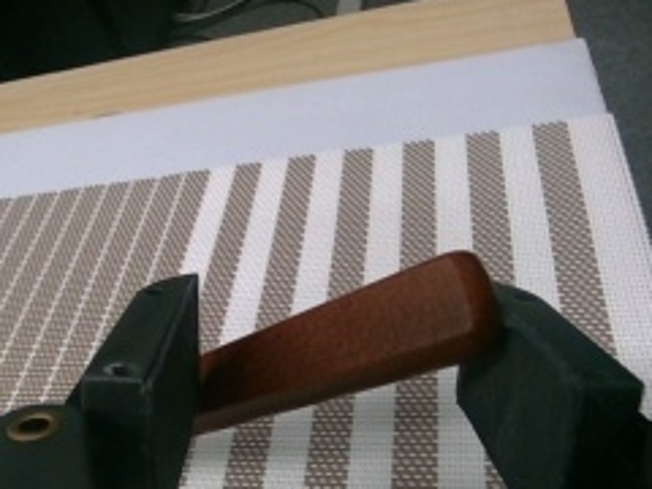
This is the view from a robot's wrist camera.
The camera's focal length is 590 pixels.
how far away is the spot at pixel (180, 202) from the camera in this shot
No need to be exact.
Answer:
24 cm
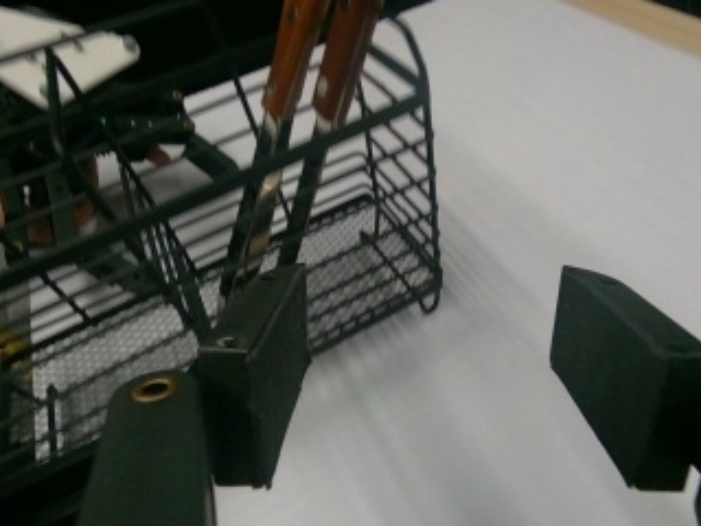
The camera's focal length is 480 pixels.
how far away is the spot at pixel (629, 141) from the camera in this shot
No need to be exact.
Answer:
30 cm
